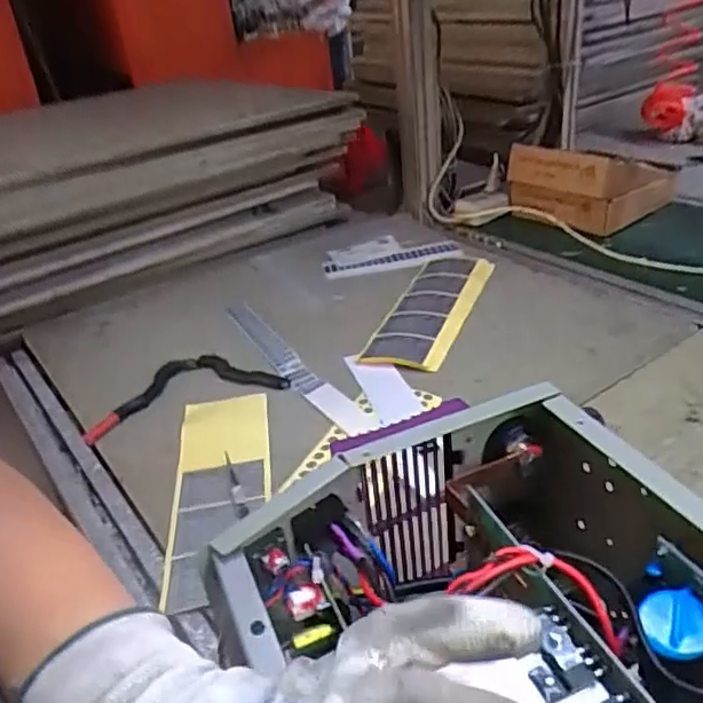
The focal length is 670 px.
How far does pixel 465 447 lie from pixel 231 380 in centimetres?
37.5

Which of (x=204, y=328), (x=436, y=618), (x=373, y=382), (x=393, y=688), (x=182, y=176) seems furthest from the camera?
(x=182, y=176)

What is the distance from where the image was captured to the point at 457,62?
137.7cm

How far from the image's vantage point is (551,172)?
3.286 ft

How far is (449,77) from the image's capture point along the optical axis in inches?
57.78

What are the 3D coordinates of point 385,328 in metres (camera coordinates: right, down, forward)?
(0.039, -0.027, 0.773)

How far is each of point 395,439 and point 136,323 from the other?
1.996 ft

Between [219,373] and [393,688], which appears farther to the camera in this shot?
[219,373]

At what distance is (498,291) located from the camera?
0.893 meters

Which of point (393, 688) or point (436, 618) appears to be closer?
point (393, 688)

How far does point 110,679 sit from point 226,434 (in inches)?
16.47

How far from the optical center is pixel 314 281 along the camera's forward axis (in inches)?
37.06

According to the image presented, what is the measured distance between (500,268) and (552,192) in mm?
169

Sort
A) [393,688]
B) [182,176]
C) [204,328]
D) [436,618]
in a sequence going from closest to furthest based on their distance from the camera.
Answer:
1. [393,688]
2. [436,618]
3. [204,328]
4. [182,176]

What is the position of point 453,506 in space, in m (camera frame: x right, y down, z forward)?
(0.061, 0.092, 0.395)

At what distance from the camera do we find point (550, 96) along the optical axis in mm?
1308

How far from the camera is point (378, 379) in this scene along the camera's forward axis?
736 millimetres

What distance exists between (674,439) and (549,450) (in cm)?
21.8

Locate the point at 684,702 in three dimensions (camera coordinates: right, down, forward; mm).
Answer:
(149, 157, 295)

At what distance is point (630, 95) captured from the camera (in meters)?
1.699

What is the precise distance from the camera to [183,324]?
0.906m

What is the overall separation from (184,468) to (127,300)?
1.333 feet

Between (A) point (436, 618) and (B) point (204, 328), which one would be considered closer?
(A) point (436, 618)
